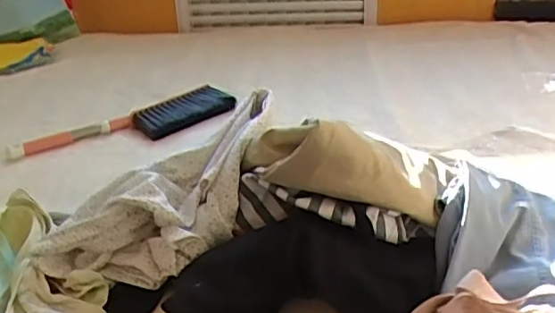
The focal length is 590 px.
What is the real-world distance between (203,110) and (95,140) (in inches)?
7.49

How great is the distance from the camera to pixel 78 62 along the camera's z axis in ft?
3.804

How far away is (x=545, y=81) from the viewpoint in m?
0.943

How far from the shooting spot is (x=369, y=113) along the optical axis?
1.149 meters

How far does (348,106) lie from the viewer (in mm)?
1139

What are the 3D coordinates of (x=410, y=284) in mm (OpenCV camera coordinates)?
(142, 136, 624)

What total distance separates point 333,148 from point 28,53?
847 millimetres

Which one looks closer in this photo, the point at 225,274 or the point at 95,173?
the point at 225,274

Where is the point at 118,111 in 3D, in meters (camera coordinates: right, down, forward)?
(-0.307, -0.087, 1.130)

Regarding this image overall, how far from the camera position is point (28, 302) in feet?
2.040

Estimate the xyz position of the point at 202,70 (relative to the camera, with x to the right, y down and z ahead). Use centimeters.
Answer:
(-15.4, -17.8, 121.6)

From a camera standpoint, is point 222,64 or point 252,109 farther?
point 222,64

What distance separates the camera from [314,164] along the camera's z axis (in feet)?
2.003

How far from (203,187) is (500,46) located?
0.793 metres

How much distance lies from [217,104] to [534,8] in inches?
29.86

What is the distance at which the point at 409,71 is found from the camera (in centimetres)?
118.7

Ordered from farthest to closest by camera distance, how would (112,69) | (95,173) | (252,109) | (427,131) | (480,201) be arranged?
(112,69) > (427,131) > (95,173) > (252,109) > (480,201)

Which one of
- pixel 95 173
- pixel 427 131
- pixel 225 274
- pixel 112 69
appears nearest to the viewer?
pixel 225 274

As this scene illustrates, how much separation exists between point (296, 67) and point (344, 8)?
0.203m

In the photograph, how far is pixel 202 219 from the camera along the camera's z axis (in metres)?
0.655

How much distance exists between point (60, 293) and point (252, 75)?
2.006ft

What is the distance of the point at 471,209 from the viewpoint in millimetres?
655

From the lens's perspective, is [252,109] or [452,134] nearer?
[252,109]
